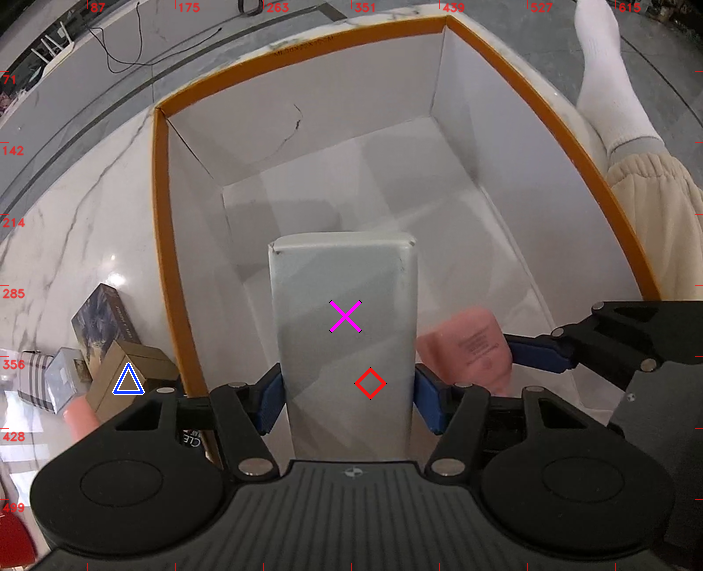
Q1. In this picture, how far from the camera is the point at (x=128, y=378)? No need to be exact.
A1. 7 inches

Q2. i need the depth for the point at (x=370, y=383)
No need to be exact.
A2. 5 inches

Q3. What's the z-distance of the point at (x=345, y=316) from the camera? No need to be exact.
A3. 5 inches

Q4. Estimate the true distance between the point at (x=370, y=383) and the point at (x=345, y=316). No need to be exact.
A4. 1 inch

